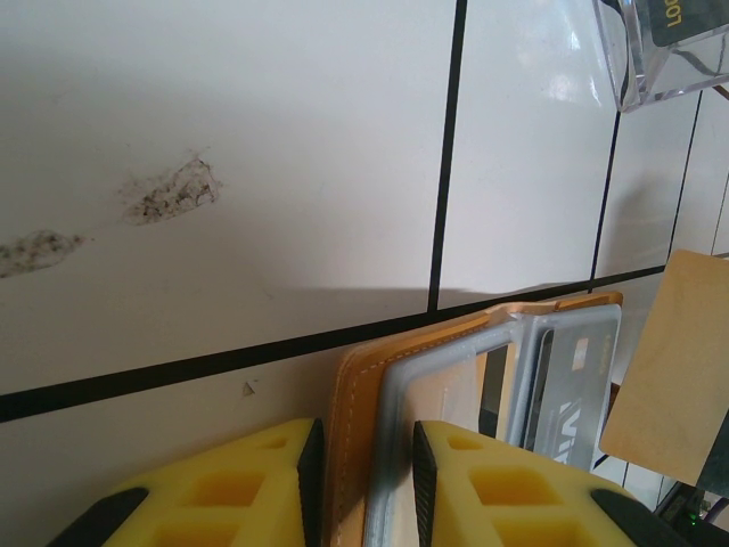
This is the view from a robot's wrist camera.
How much should the claw move across and up or down to aim at the thin dark credit card located at x=677, y=19? Measure in centimeters. Answer: right 10.5 centimeters / up 8.3 centimeters
Approach-axis distance from fingertips to the thin dark credit card located at x=677, y=19, please. Measure in centimeters. Answer: around 10.6 centimeters
